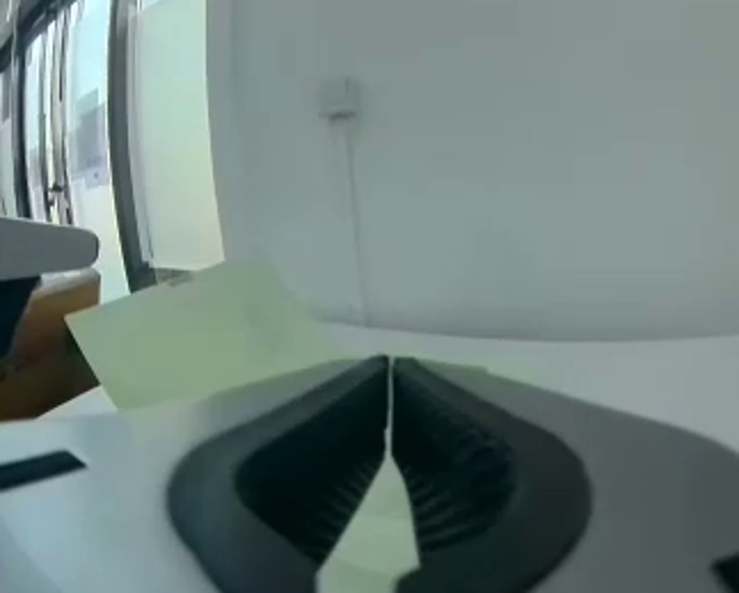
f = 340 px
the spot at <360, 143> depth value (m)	0.7
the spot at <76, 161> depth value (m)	1.7
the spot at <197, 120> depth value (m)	1.2
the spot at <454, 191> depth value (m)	0.6
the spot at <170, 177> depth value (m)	1.4
